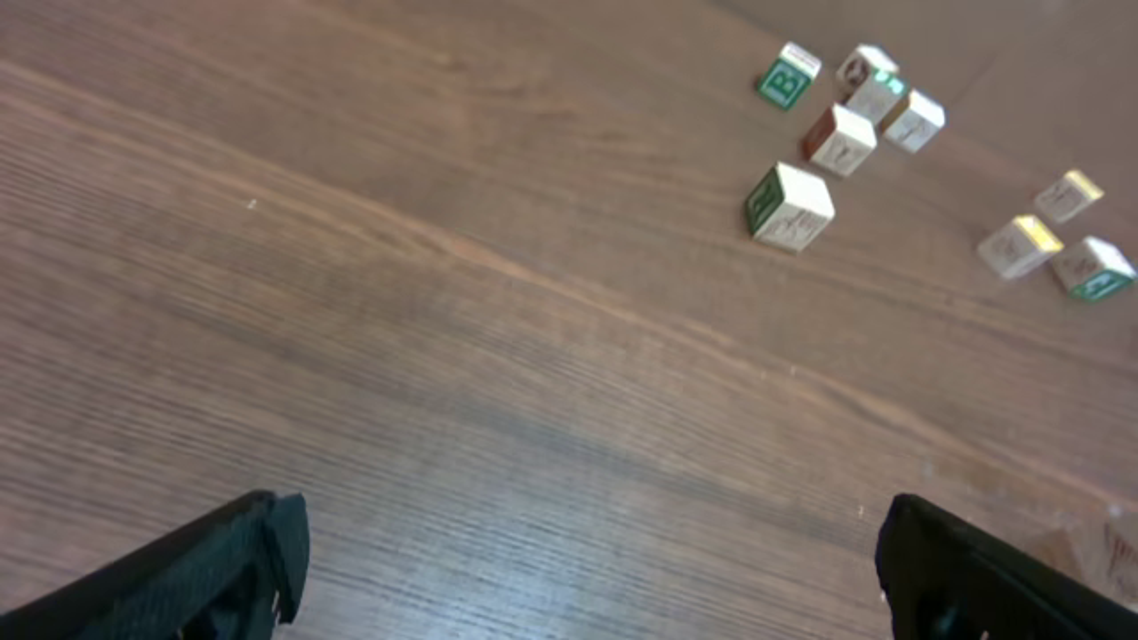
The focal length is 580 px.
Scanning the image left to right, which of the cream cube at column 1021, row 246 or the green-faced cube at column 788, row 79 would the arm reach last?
the cream cube

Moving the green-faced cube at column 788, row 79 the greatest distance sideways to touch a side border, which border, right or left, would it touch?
left

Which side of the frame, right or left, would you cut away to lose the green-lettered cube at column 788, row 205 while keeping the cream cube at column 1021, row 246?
left

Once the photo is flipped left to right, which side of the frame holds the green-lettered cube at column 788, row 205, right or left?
left

